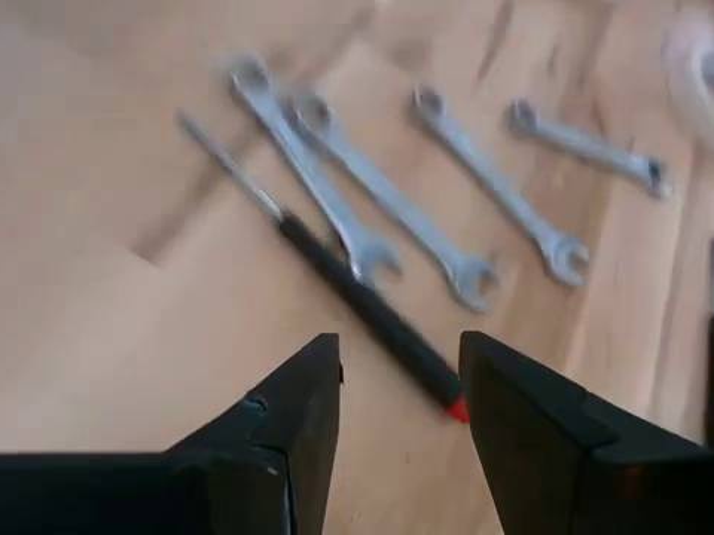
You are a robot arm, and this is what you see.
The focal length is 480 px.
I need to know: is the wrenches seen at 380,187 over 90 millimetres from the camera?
Yep
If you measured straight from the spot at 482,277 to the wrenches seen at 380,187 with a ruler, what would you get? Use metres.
approx 0.063 metres
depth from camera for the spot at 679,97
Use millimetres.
Roughly 336 millimetres from the viewpoint.
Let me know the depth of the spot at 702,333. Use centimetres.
The depth is 26.3 centimetres.
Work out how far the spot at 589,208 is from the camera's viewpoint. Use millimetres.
That's 269 millimetres.
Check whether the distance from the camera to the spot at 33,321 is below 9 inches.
Yep
